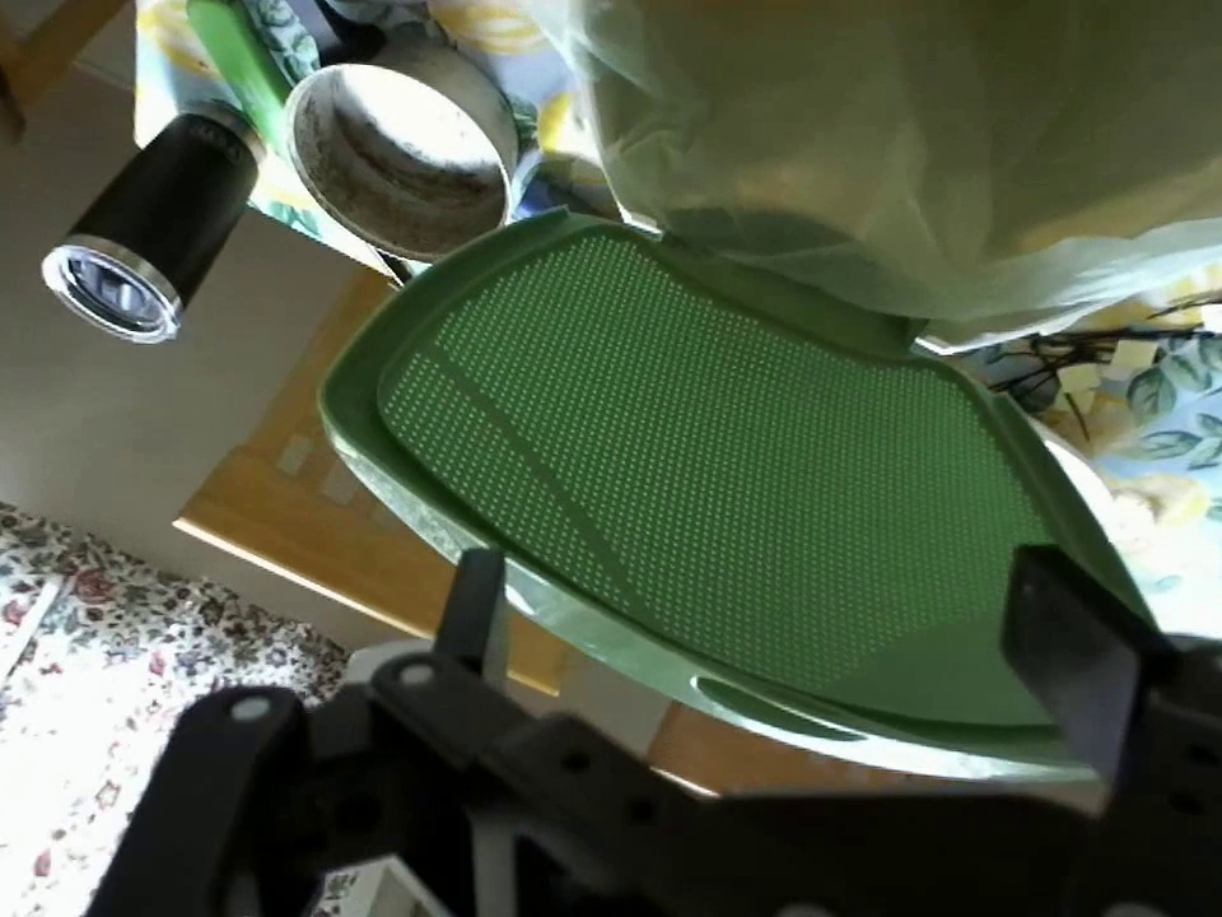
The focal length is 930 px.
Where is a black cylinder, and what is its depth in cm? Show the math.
Position in the image: (169, 217)
Endpoints: (88, 321), (251, 132)
Apparent size = sqrt((251 - 88)**2 + (321 - 132)**2) = 250 px
Real size ~ 17.8 cm
Depth = focal length * real size / apparent size = 930 * 17.8 / 250 = 66.2 cm
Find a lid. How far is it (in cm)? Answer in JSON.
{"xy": [721, 459], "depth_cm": 31.4}
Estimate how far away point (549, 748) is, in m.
0.094
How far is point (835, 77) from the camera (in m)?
0.359
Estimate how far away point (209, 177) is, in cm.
65.7
